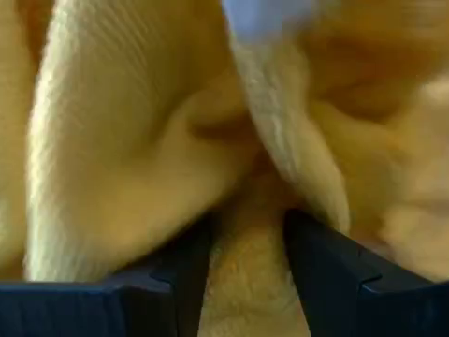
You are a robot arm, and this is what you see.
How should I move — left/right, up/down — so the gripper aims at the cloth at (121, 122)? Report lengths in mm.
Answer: left 36 mm / up 41 mm
